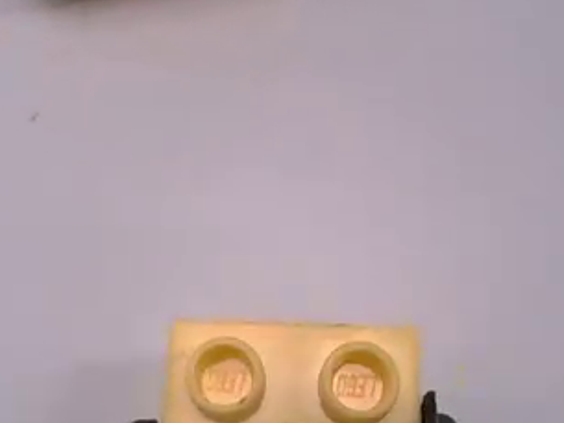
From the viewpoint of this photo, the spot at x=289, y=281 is 11.9 centimetres away.
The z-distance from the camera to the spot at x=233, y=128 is 13.1 centimetres.
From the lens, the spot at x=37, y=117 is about 13.4 centimetres away.
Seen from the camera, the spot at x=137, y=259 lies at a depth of 12.1 centimetres.
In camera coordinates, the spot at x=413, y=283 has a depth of 11.8 centimetres.
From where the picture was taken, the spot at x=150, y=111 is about 13.3 centimetres away.
